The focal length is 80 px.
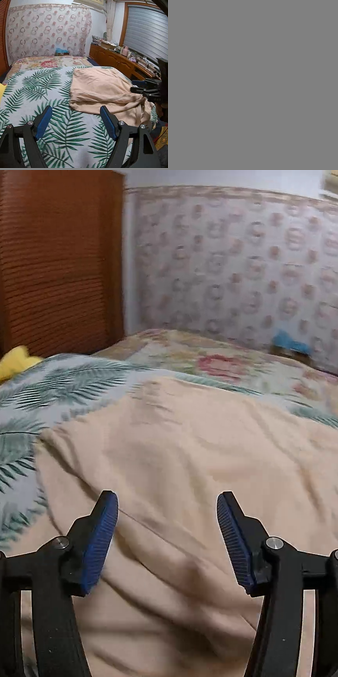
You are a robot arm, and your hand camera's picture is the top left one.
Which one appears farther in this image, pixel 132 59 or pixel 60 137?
pixel 132 59

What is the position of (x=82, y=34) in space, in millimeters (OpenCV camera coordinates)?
(-10, -1322, 1873)

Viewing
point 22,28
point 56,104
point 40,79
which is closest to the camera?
point 56,104

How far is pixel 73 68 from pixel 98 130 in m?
0.324

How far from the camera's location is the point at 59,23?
4.735 ft

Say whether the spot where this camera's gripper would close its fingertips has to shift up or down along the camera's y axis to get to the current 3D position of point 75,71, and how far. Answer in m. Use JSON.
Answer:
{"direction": "up", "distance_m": 0.093}

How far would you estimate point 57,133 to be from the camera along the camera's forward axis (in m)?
0.146

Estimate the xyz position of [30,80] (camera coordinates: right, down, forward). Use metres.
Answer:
(-0.213, -0.017, 0.272)

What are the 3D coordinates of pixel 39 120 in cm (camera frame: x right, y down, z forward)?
(-4.7, 4.0, 7.0)

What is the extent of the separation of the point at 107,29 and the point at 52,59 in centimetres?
181.8

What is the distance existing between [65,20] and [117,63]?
1.594m

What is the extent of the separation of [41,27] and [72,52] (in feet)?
3.507

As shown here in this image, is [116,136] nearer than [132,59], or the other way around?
[116,136]

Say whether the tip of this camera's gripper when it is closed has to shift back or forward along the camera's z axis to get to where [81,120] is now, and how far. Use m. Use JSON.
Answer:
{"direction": "forward", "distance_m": 0.060}

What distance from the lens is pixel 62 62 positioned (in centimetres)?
111.1

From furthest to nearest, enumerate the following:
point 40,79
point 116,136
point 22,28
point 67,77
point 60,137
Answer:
point 22,28 > point 67,77 > point 40,79 > point 60,137 > point 116,136

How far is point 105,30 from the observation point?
2.060 meters

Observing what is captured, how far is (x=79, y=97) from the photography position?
0.766 feet

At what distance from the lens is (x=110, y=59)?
1651 millimetres

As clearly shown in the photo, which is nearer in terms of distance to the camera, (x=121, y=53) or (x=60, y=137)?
(x=60, y=137)

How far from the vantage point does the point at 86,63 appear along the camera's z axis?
50.52 inches

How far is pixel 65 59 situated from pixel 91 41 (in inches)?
52.38

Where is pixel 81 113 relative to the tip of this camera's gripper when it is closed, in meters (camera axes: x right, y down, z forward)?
(0.008, 0.041, 0.078)

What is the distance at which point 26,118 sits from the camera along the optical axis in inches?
5.88

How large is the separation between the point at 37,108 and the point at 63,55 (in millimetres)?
1740

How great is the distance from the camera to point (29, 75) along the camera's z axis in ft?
0.975

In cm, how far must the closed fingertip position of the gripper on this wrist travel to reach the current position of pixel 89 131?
8.7
